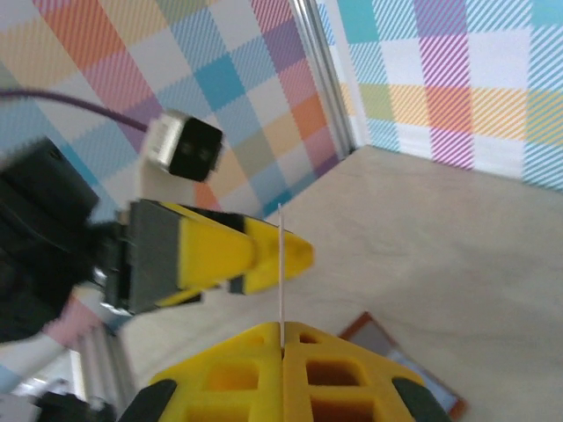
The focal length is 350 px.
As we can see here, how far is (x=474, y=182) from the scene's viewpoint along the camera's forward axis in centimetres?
64.5

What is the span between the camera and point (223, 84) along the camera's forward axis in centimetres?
72.3

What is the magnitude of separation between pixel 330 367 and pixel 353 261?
0.546 meters

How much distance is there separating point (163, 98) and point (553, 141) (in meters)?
0.672

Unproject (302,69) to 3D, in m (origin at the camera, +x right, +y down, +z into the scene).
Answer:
(0.058, -0.339, 0.816)

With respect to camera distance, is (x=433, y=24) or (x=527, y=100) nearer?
(x=527, y=100)

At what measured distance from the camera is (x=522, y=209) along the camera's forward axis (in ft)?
1.818

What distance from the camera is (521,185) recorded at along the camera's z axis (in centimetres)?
59.6

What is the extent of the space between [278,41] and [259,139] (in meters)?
0.217

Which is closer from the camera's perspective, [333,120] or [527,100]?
[527,100]

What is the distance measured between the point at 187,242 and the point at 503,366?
411mm

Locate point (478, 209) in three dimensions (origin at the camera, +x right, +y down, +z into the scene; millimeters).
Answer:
(345, -4, 588)

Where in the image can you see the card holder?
(400, 360)

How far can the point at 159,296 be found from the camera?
16.9 cm

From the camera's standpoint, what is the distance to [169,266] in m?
0.168

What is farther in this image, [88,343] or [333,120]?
[333,120]

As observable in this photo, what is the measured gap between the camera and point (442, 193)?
25.62 inches

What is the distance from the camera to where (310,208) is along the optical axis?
0.771m
